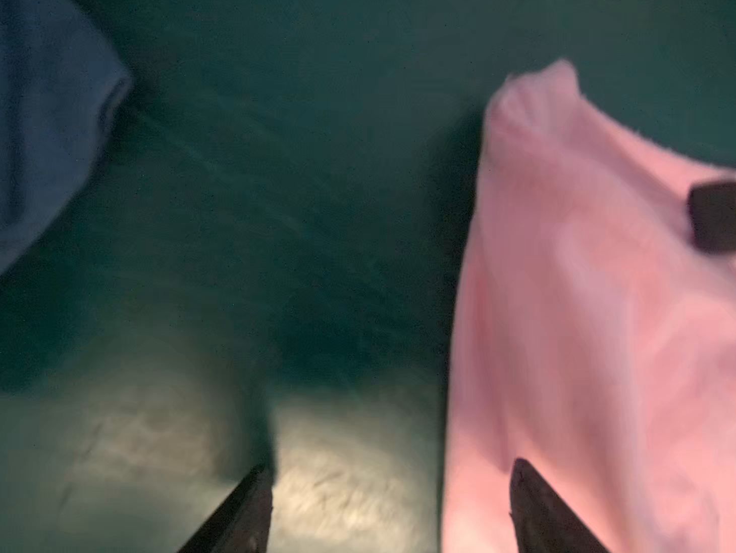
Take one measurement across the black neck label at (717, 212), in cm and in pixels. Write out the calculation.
True span ≈ 2.3 cm
Opposite edges: (713, 181), (723, 254)
Span in pixels = √((723 − 713)² + (254 − 181)²) = 74 px
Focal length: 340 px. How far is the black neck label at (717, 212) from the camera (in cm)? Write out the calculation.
Depth = focal length × true span / span in pixels = 340 × 2.3 / 74 = 10.6 cm
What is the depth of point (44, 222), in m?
0.075
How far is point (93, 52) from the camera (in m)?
0.074
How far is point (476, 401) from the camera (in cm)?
10.2
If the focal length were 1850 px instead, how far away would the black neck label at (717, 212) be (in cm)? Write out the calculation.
Depth = focal length × true span / span in pixels = 1850 × 2.3 / 74 = 57.5 cm
